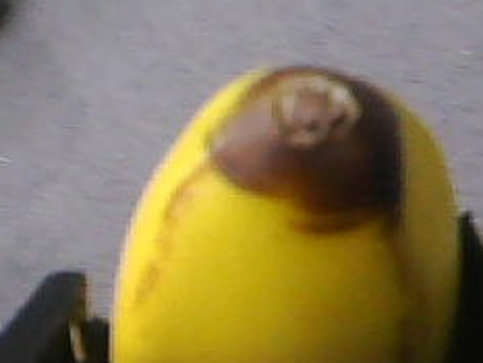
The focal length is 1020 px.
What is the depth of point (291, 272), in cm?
8.4
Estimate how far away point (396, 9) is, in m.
0.624
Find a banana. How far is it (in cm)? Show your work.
Pixel: (282, 324)
Endpoints: (112, 324), (452, 324)
Span in pixels = 452 - 112 = 340 px
Physical span ≈ 3.1 cm
Depth = focal length * physical span / span in pixels = 1020 * 3.1 / 340 = 9.3 cm
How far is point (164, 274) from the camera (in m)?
0.088
